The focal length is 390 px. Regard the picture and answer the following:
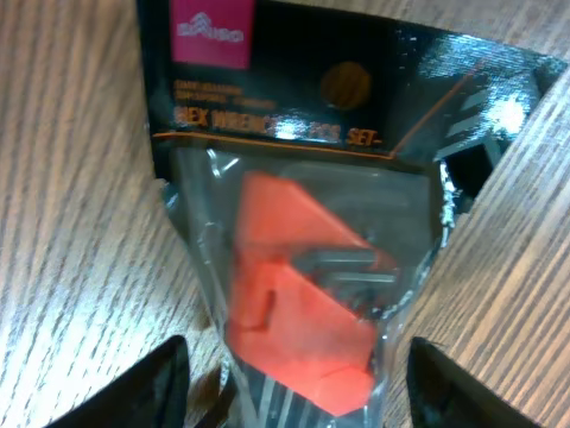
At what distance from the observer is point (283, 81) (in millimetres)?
76

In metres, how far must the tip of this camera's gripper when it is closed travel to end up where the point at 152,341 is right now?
0.041

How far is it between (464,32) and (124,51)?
80mm

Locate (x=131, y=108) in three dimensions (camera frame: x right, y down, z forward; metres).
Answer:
(-0.035, -0.024, 0.089)

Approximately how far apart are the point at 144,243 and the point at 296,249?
0.041 m

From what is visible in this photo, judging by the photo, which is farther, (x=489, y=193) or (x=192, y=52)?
(x=489, y=193)

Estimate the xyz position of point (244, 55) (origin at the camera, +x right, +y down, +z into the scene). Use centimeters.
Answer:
(-0.8, -3.0, 7.4)

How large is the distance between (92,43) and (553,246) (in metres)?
0.132

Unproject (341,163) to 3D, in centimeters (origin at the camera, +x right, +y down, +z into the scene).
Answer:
(1.2, -1.1, 8.2)

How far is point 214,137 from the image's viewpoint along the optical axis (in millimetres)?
80

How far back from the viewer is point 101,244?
0.097 m

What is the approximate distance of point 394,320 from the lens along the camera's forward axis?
0.365ft

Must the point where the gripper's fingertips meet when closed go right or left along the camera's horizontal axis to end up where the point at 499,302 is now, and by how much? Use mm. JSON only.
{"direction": "right", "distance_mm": 61}

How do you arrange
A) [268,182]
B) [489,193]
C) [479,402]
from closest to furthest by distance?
[479,402] → [268,182] → [489,193]

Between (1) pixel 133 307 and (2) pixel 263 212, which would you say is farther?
(1) pixel 133 307

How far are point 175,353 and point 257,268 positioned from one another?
0.085ft

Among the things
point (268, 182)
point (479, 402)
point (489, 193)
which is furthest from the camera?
point (489, 193)

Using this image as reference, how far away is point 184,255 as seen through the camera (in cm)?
10.0

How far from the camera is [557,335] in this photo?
0.119 meters

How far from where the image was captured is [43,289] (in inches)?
3.94

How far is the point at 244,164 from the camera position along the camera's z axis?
81 mm

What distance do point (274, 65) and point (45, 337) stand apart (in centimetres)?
9.1

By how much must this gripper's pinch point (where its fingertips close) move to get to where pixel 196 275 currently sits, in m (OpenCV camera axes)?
(-0.026, -0.019, 0.007)

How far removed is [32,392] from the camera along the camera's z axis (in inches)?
4.26

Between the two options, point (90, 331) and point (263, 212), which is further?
point (90, 331)

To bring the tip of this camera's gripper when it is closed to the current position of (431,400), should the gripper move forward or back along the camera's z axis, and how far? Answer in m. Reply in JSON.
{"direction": "back", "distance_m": 0.019}

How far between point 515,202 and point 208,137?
85mm
